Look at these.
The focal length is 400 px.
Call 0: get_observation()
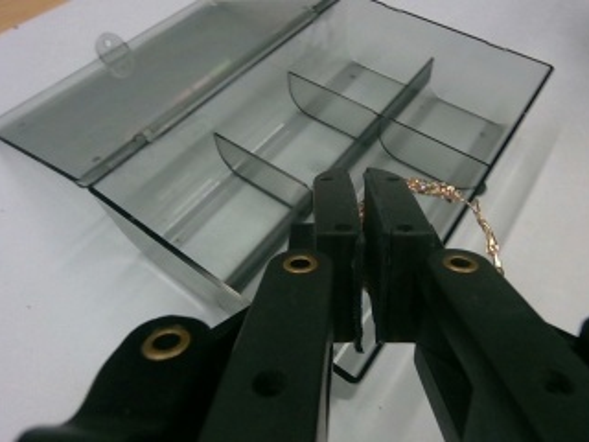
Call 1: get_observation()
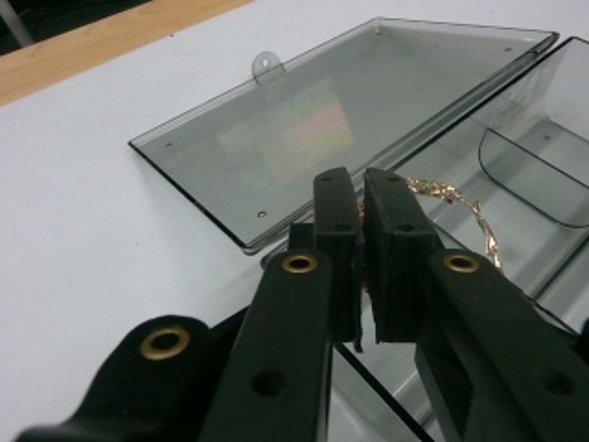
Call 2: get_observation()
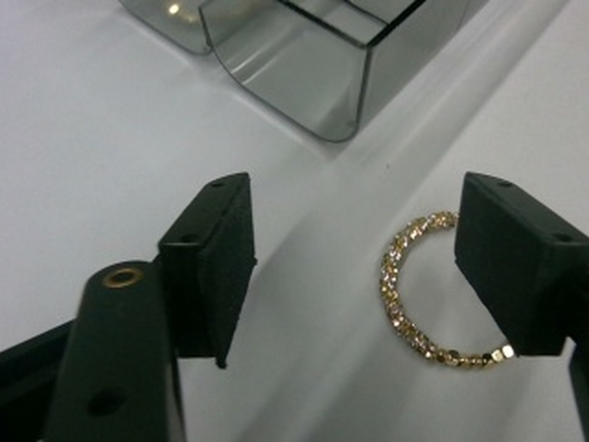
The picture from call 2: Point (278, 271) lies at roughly 11.5 centimeters from the camera.
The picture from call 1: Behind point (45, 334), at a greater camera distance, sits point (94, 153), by 6.0 centimeters.
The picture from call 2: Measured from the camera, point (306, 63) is 10.7 centimeters away.
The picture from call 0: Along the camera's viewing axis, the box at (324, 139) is 22.9 centimeters out.
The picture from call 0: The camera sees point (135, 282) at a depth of 18.7 centimeters.
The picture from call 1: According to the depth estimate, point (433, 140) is 14.7 centimeters from the camera.
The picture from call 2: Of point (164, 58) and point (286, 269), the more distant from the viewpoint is point (164, 58).
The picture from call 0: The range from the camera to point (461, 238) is 18.8 centimeters.
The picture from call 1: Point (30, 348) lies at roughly 16.0 centimeters from the camera.
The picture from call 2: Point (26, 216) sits 12.7 centimeters from the camera.
